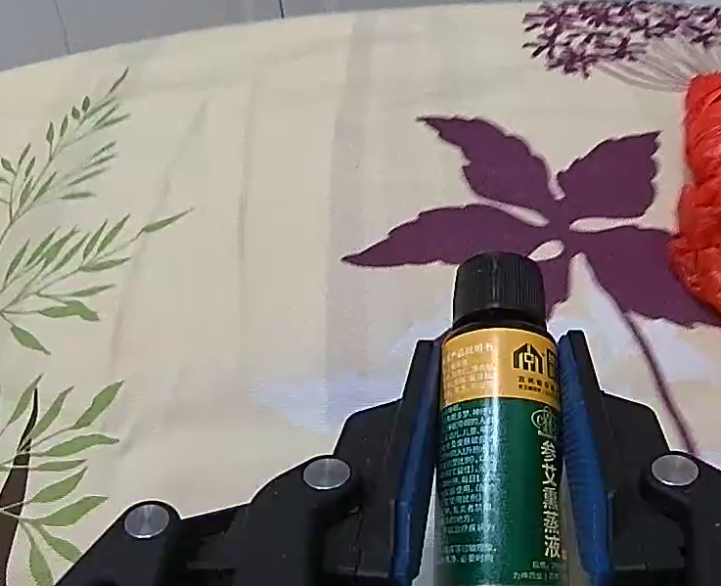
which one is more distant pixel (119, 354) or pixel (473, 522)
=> pixel (119, 354)
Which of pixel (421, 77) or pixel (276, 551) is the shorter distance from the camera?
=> pixel (276, 551)
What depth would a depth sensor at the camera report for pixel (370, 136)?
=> 23.8 cm
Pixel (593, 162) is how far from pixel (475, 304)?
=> 12.3 cm
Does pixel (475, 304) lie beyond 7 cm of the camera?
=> yes
